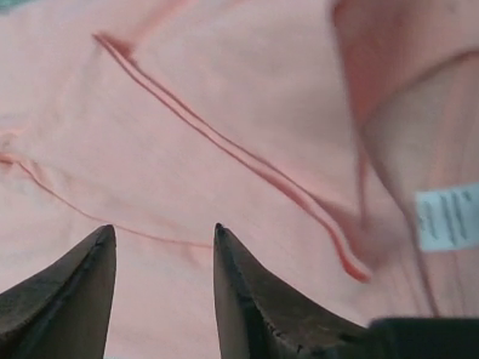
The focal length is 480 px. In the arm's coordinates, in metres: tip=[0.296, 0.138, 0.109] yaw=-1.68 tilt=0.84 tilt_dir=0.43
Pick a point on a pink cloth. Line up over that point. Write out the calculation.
Pink cloth: at (311, 69)
Spot straight below the gripper: (266, 187)
Offset right in the picture ≈ 0.027 m
Offset up in the picture ≈ 0.052 m
Picture right, in the arm's axes = (cos(yaw), sin(yaw)) = (cos(-1.68), sin(-1.68)) = (-0.109, -0.994)
Picture up, in the arm's axes = (-sin(yaw), cos(yaw)) = (0.994, -0.109)
Move = offset right × picture right + offset up × picture up = 0.027 × (-0.109, -0.994) + 0.052 × (0.994, -0.109) = (0.049, -0.033) m
Goal = tip + move = (0.296, 0.138) + (0.049, -0.033) = (0.345, 0.105) m
Distance to move = √(0.049² + (-0.033)²) = 0.059 m
Lined up already (within 0.02 m)? 0.059 ≥ 0.02, so no
